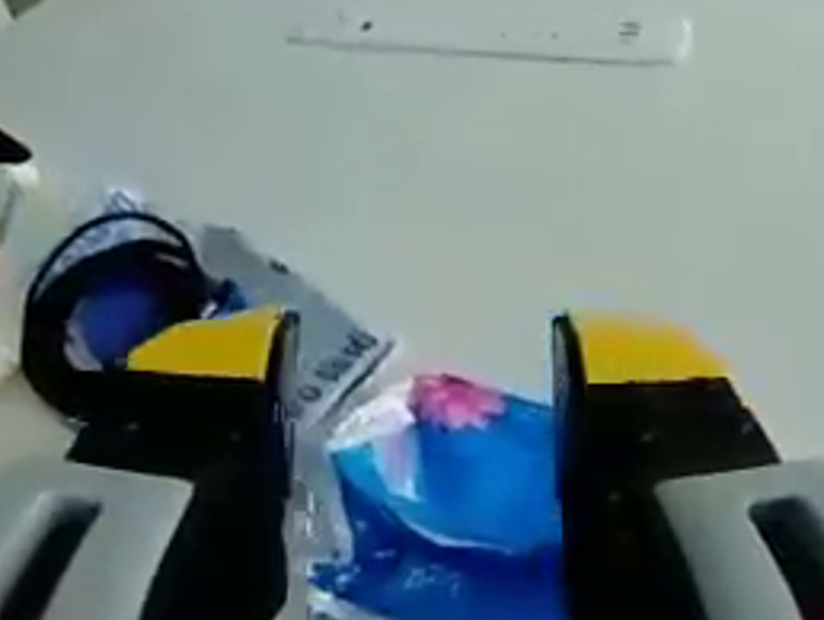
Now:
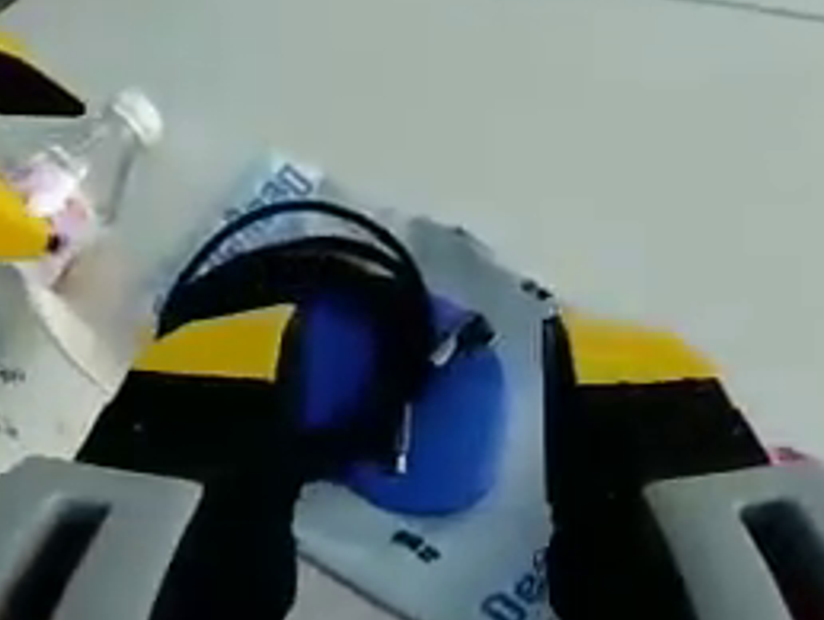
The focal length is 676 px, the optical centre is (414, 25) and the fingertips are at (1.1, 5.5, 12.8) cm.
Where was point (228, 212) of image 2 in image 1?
[75, 227]
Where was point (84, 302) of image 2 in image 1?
out of view
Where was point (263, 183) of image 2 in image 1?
[102, 206]
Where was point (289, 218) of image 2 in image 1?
[117, 227]
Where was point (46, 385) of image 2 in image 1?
out of view
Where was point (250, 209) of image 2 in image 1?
[87, 221]
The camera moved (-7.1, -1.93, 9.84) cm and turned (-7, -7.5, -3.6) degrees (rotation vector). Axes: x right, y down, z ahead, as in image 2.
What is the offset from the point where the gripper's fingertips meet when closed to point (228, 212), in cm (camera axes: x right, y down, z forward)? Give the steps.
In image 1: (75, 227)
Lens distortion: too large to triangulate
Depth by eye ~ 27.2 cm
Right of the camera ~ -7.9 cm
Down from the camera ~ 7.9 cm
Offset = (right, down, depth) - fingertips = (-7.9, 7.9, 27.2) - (1.1, 5.5, 12.8) = (-9.0, 2.4, 14.4) cm
Is that point where the fingertips would close? no
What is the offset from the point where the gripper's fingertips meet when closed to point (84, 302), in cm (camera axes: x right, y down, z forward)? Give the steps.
In image 1: out of view, so can't triangulate
Depth by eye ~ 27.4 cm
Right of the camera ~ -15.7 cm
Down from the camera ~ 13.1 cm
Offset = (right, down, depth) - fingertips = (-15.7, 13.1, 27.4) - (1.1, 5.5, 12.8) = (-16.8, 7.6, 14.6) cm
Is that point where the fingertips would close? no
